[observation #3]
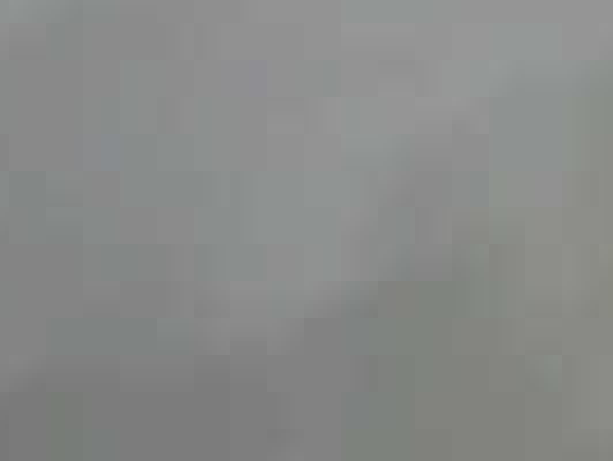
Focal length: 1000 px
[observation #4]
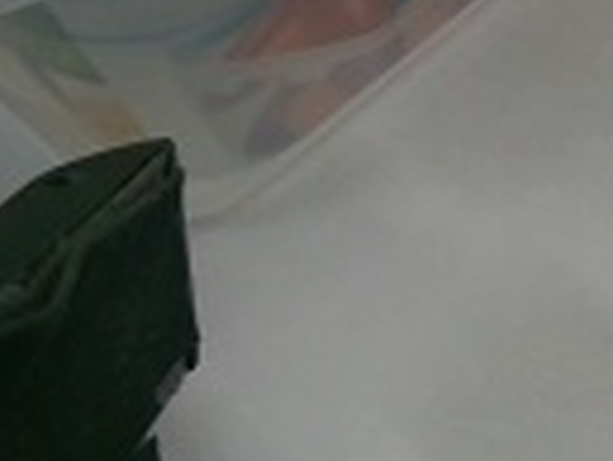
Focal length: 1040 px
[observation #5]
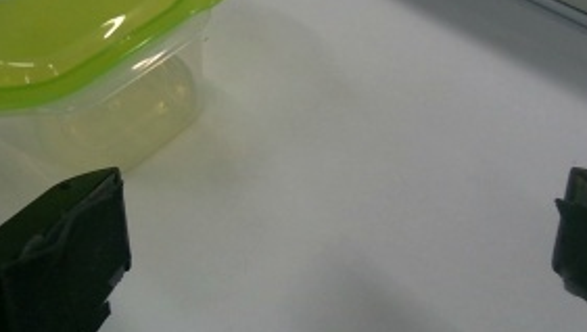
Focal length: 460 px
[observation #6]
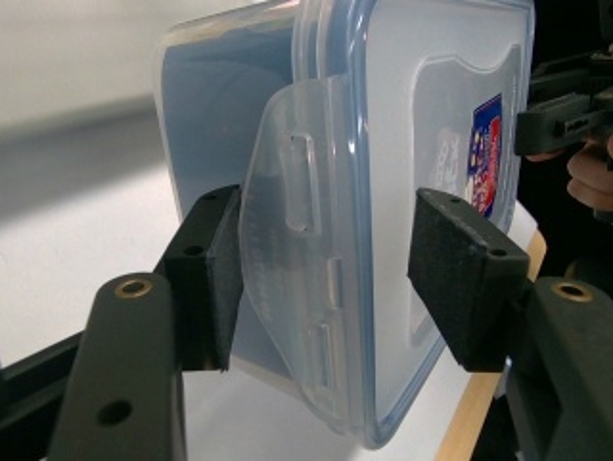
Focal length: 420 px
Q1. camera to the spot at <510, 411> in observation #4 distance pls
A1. Approx. 0.128 m.

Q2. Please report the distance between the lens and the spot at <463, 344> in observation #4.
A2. Approx. 0.133 m.

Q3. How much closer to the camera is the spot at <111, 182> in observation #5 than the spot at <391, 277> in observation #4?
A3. 0.056 m.

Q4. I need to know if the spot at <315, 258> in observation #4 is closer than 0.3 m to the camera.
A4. Yes.

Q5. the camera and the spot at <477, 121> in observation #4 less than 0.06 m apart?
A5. No.

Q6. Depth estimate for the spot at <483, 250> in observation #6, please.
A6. Approx. 0.082 m.

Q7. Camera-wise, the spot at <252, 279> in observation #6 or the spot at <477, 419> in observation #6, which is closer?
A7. The spot at <252, 279> in observation #6.

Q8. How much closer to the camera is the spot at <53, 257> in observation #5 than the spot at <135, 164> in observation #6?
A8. 0.172 m.

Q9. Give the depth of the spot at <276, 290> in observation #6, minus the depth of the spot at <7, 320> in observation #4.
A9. 0.057 m.

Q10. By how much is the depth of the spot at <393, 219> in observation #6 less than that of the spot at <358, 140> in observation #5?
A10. 0.042 m.

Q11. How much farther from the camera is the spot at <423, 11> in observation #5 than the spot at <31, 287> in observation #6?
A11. 0.042 m.

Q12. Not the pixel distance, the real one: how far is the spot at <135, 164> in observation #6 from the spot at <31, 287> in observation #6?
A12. Approx. 0.090 m.

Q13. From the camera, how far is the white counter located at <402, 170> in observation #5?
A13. Approx. 0.169 m.

